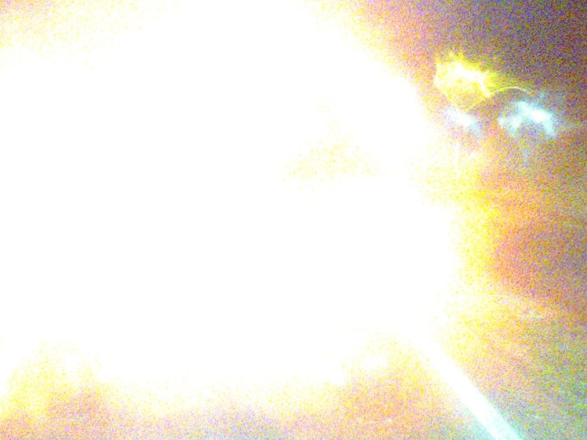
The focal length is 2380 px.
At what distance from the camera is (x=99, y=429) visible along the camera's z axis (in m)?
11.1

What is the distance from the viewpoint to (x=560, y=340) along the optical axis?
1581cm

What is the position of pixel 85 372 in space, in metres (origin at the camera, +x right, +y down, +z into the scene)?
(-0.98, 0.71, 11.18)

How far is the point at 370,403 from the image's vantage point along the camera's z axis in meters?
11.2

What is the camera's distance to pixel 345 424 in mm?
11132

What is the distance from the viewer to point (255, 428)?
438 inches

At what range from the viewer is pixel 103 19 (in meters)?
11.1

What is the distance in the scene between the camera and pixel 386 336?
1111cm

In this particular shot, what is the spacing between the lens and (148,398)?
1118cm

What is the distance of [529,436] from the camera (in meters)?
12.0
